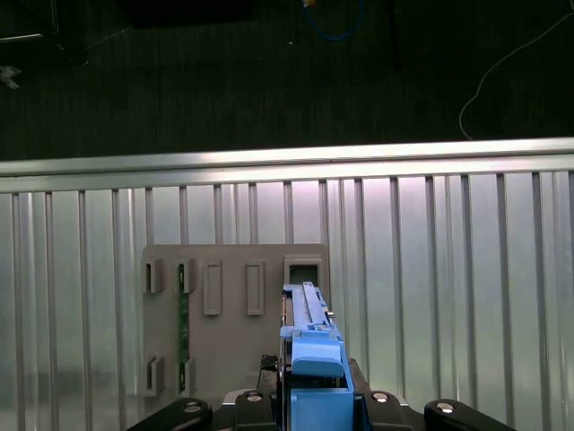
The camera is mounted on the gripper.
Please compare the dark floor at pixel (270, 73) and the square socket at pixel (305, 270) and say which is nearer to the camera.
The square socket
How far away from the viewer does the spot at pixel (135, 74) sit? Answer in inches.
~48.5 inches
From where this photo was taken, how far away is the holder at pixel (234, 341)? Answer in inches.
~15.3 inches
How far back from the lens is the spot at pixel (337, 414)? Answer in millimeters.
~110 millimeters
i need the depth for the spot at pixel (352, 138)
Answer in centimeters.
~122.0 centimeters
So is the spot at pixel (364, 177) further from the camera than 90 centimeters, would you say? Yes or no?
No
